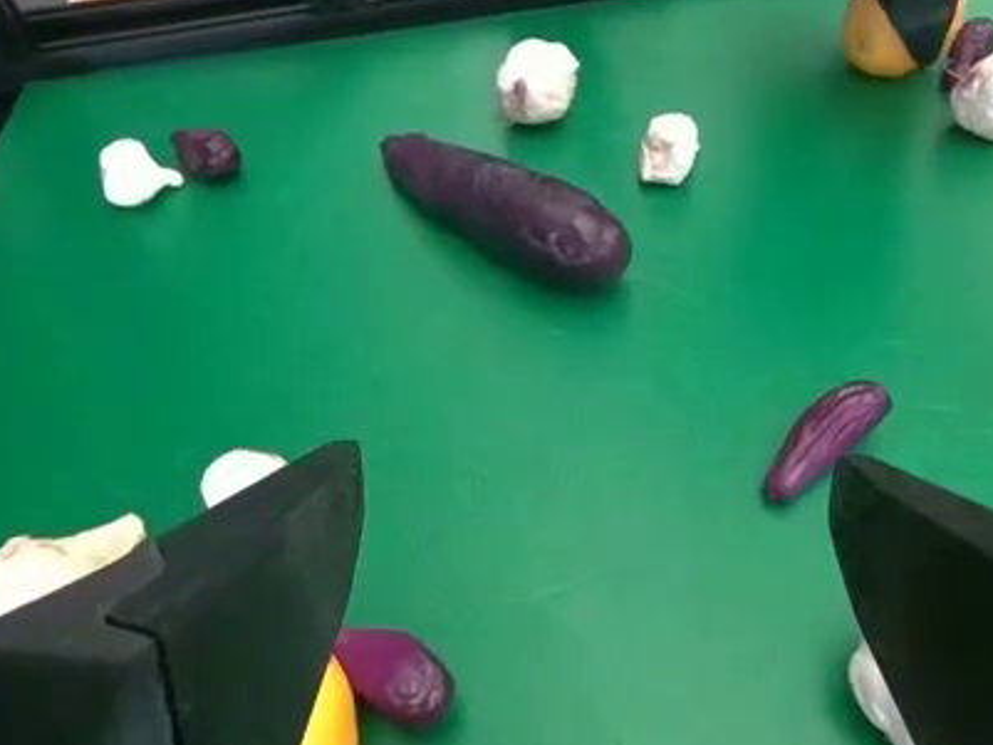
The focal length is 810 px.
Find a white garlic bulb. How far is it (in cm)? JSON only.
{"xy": [667, 152], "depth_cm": 39.7}
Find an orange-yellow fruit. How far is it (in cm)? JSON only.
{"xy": [870, 40], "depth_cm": 43.5}
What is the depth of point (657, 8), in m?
0.529
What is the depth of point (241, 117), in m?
0.482
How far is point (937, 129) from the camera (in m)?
0.423
